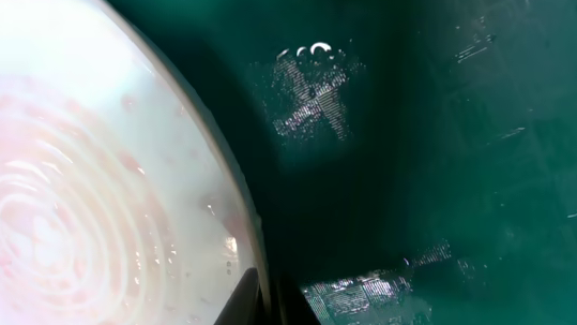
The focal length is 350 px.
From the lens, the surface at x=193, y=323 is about 11.1 centimeters away.
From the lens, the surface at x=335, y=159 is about 8.8 centimeters away.
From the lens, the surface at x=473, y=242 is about 8.8 centimeters away.
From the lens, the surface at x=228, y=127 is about 8.9 centimeters away.
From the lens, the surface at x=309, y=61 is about 8.1 centimeters away.
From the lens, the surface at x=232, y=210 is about 9.3 centimeters away.
